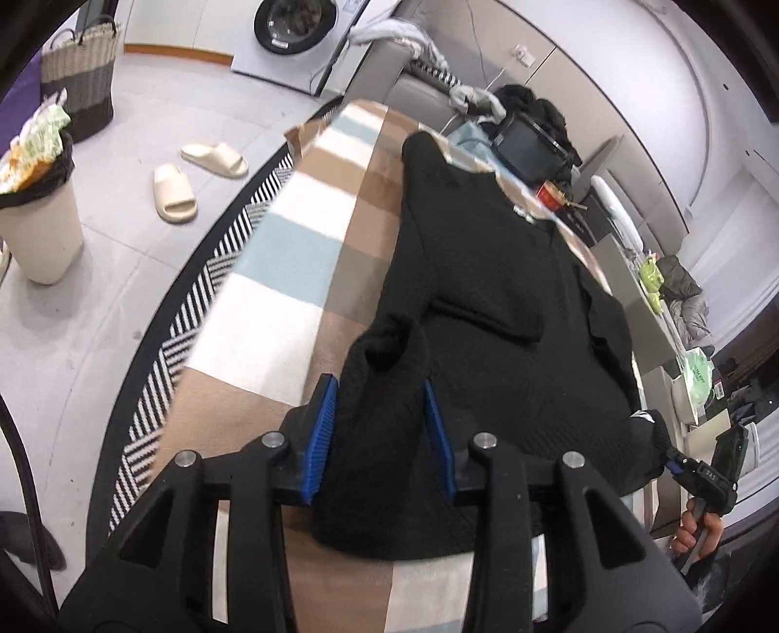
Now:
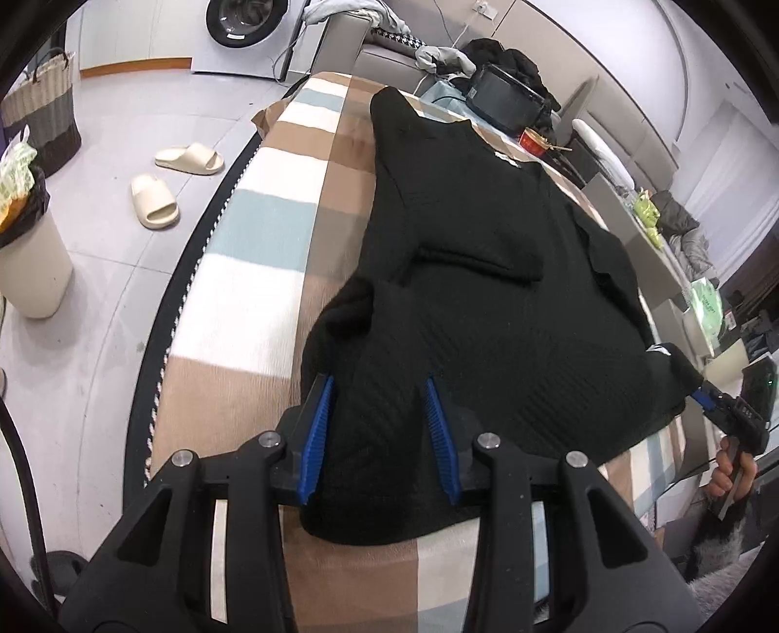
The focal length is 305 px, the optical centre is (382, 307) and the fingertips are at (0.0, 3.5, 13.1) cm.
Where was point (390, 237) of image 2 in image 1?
[410, 287]
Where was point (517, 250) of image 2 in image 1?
[522, 308]
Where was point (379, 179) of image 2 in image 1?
[403, 222]
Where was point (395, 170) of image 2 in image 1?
[419, 215]
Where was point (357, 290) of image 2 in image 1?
[388, 326]
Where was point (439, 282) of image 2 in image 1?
[450, 337]
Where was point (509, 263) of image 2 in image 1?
[512, 321]
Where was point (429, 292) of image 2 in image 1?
[439, 345]
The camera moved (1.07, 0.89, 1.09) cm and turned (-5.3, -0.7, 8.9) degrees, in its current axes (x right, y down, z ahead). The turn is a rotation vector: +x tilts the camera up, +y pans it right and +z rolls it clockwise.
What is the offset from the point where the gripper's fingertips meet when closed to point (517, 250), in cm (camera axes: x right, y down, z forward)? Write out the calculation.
In image 1: (522, 308)
Lens distortion: small
Without the rotation = (522, 308) rotated by (5.3, 0.7, -8.9) degrees = (524, 257)
Parallax in x = 524 - 517 = 7 px, too small to triangulate
Depth ~ 25.3 cm
Right of the camera ~ 12.3 cm
Down from the camera ~ -5.2 cm
Offset = (right, down, depth) - fingertips = (12.3, -5.2, 25.3) - (0.0, 3.5, 13.1) = (12.3, -8.7, 12.2) cm
Between the fingers? no
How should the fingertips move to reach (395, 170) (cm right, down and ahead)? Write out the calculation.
In image 1: (419, 215)
Lens distortion: small
Without the rotation = (419, 215) rotated by (5.3, 0.7, -8.9) degrees = (407, 178)
Parallax in x = 407 - 395 = 12 px
Pixels from centre = 407 - 382 = 25 px
Depth = (focal length * move right - pixels from centre * move ahead) / parallax = (305 * 1.07 - 25 * 1.09) / 12 = (326.35 - 27.25) / 12 = 299.1 / 12 = 24.9 cm
Right of the camera ~ 1.2 cm
Down from the camera ~ -12.2 cm
Offset = (right, down, depth) - fingertips = (1.2, -12.2, 24.9) - (0.0, 3.5, 13.1) = (1.2, -15.7, 11.8) cm
Between the fingers? no
